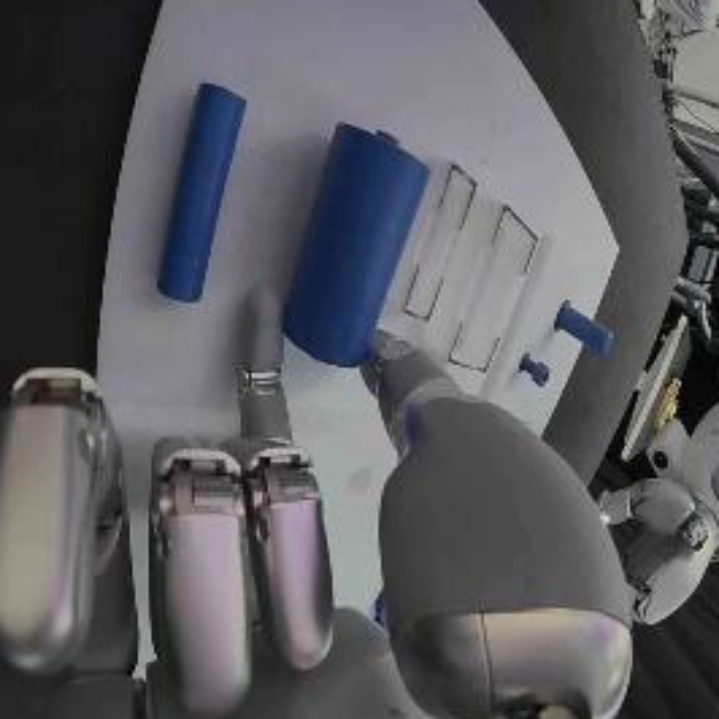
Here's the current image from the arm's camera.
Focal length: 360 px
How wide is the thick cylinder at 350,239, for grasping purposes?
Approximately 3.1cm.
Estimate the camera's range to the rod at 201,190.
Maybe 9.0cm.
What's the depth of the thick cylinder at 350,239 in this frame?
Close to 10.7cm.
